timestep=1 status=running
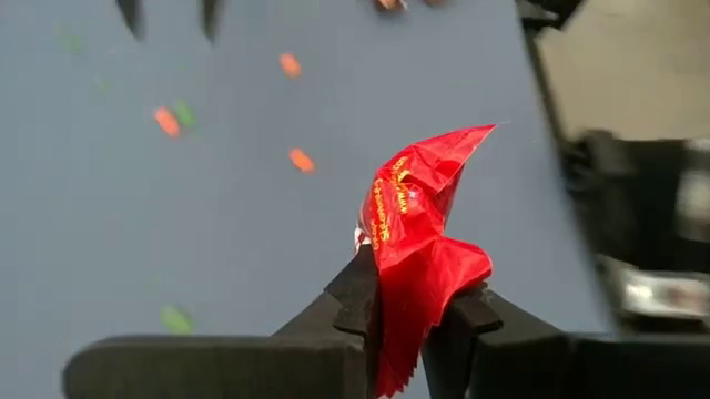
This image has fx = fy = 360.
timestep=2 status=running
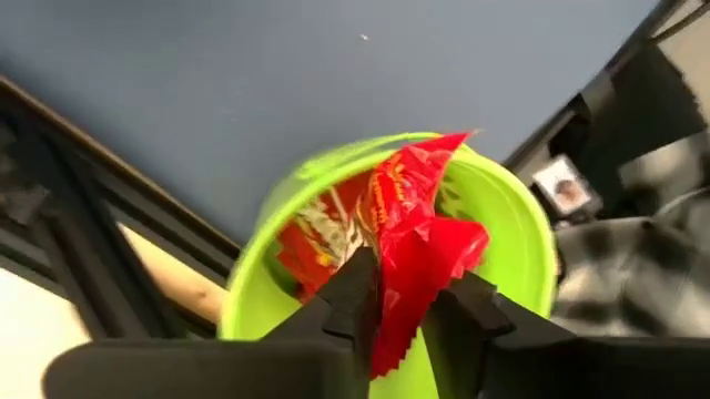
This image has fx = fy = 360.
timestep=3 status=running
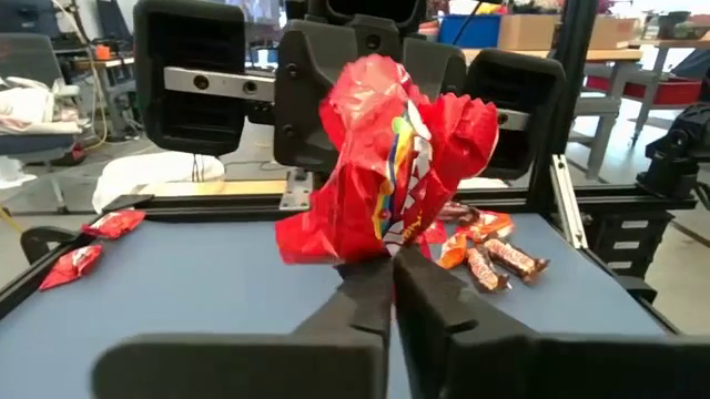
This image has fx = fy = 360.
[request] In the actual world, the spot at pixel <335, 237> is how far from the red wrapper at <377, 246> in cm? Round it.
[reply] About 1 centimetre.
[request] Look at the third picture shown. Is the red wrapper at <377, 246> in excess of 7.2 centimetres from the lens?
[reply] Yes.
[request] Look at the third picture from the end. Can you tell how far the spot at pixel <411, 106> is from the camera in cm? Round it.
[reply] About 37 centimetres.
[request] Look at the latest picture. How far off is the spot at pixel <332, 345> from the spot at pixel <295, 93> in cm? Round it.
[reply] About 12 centimetres.
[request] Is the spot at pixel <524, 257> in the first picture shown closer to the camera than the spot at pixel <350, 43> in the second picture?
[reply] No.
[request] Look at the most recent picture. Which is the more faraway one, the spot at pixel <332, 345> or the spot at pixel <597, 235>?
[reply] The spot at pixel <597, 235>.
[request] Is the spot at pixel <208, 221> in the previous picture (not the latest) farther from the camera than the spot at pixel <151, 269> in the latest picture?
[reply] No.
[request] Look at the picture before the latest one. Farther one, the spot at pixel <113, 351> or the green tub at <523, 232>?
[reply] The green tub at <523, 232>.
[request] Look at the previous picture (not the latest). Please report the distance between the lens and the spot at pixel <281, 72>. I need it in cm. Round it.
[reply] About 21 centimetres.
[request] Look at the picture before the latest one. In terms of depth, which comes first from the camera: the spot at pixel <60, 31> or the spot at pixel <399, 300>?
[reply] The spot at pixel <399, 300>.
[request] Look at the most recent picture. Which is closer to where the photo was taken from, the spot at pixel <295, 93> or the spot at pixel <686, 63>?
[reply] The spot at pixel <295, 93>.
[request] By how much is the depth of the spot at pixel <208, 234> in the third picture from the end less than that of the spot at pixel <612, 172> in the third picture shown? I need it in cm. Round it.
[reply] 231 centimetres.
